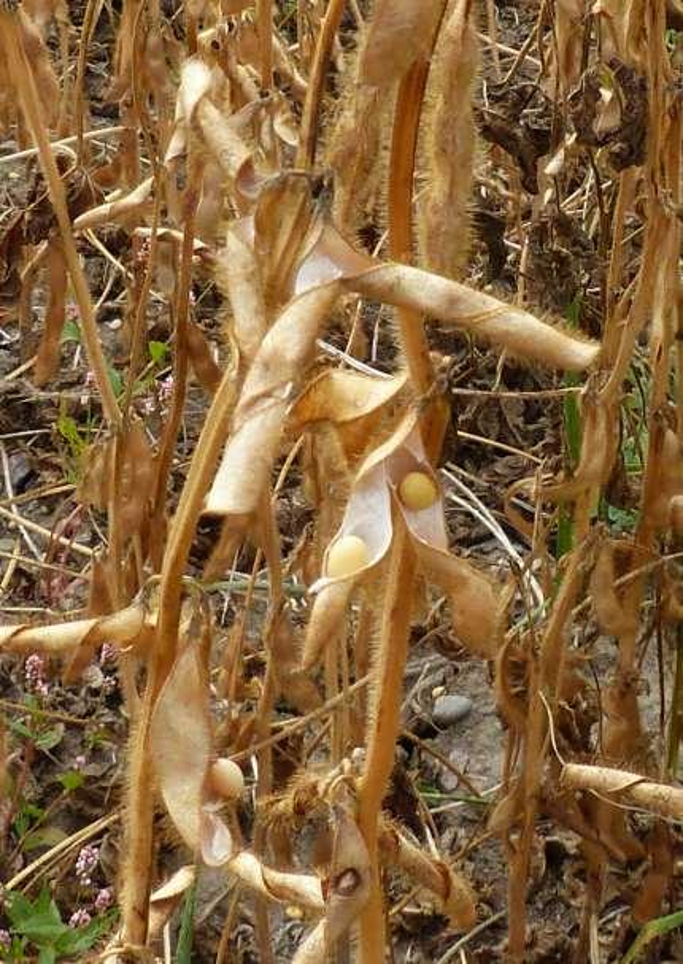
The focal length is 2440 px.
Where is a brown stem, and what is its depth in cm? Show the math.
Position in the image: (397, 551)
Opposite edges: (372, 958), (436, 30)
Size in the image = sqrt((436 - 372)^2 + (958 - 30)^2) = 930 px
Real size ≈ 16.8 cm
Depth = focal length * real size / size in the image = 2440 * 16.8 / 930 = 44.1 cm
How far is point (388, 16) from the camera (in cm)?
41.5
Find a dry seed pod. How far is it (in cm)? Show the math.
Position in the image: (445, 304)
Opposite edges: (308, 253), (598, 358)
Size in the image = sqrt((598 - 308)^2 + (358 - 253)^2) = 308 px
Real size ≈ 5.0 cm
Depth = focal length * real size / size in the image = 2440 * 5.0 / 308 = 39.6 cm
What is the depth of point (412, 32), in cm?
41.5
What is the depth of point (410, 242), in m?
0.44
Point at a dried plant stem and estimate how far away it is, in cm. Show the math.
Position in the image: (164, 664)
Opposite edges: (126, 936), (226, 374)
Size in the image = sqrt((226 - 126)^2 + (936 - 374)^2) = 571 px
Real size ≈ 11.3 cm
Depth = focal length * real size / size in the image = 2440 * 11.3 / 571 = 48.3 cm
